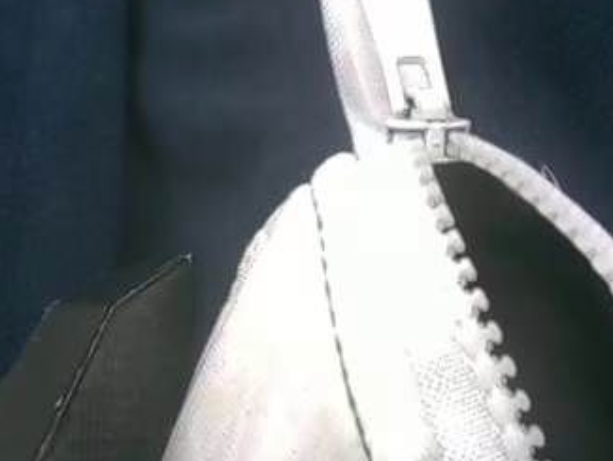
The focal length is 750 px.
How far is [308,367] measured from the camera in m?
0.08

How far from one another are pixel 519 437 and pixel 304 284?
0.095 feet

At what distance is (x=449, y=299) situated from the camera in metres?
0.08

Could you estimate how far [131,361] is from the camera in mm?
79

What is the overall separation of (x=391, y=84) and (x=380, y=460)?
0.166 ft

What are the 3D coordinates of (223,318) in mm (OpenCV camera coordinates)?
(-10, 11, 96)

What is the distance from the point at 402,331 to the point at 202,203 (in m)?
0.04

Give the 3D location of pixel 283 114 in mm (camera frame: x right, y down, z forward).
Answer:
(-3, -17, 112)

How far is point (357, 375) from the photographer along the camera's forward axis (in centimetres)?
7.4

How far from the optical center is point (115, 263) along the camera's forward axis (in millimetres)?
104

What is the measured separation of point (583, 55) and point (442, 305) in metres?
0.05

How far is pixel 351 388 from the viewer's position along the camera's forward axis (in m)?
0.07

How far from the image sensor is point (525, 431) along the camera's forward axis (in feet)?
0.23

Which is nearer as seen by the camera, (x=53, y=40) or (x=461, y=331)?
(x=461, y=331)

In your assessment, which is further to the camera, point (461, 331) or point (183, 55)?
point (183, 55)

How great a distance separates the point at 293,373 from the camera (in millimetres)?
77

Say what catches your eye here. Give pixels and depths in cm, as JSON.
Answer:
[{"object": "slider", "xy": [404, 82], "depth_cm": 9.8}]
